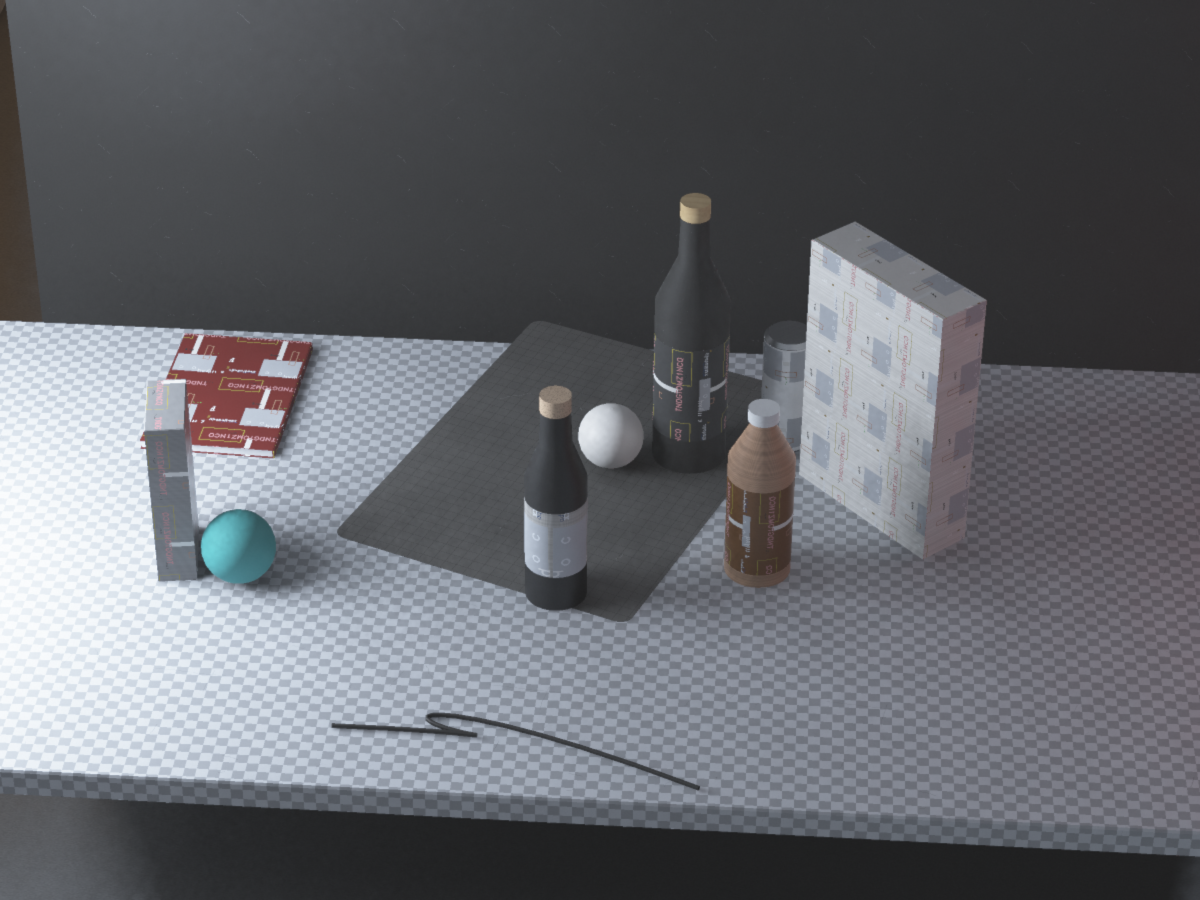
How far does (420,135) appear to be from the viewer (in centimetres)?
354.5

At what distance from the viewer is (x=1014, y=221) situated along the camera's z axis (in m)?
3.555

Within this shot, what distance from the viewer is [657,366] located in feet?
10.221

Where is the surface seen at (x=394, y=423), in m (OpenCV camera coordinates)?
(-0.215, -0.028, 3.236)

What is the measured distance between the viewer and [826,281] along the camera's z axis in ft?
9.869

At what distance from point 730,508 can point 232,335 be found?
68.4 cm

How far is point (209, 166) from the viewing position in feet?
11.774

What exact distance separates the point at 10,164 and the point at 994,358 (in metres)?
2.023

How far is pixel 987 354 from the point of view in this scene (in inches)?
144.15

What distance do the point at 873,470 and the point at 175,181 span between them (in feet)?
3.274

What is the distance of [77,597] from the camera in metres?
2.990

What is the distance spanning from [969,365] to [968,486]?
14.9 centimetres

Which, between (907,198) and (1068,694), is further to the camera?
(907,198)

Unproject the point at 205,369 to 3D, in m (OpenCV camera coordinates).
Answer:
(-0.421, -0.086, 3.299)

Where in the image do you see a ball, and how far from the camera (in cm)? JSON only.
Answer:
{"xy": [610, 435], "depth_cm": 312.7}

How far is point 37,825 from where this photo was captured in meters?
3.737

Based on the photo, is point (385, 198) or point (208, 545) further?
point (385, 198)

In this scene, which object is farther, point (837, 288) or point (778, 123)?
point (778, 123)
